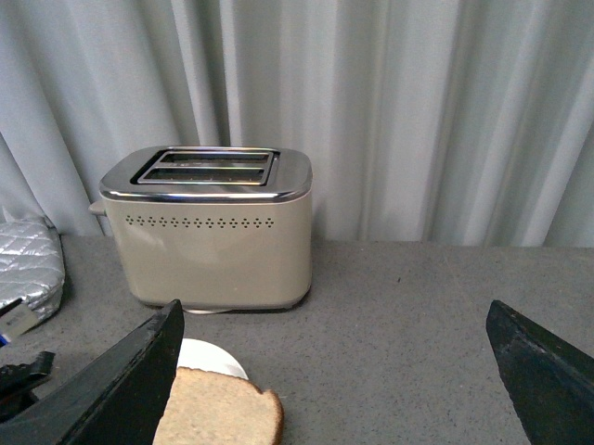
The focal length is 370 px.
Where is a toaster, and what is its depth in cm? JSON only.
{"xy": [211, 222], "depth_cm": 41.5}
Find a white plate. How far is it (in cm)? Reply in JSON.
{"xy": [199, 354], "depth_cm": 42.4}
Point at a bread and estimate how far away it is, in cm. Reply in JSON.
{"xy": [215, 408], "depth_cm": 34.0}
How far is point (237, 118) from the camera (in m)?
0.566
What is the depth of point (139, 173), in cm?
45.1
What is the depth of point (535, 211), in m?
0.618
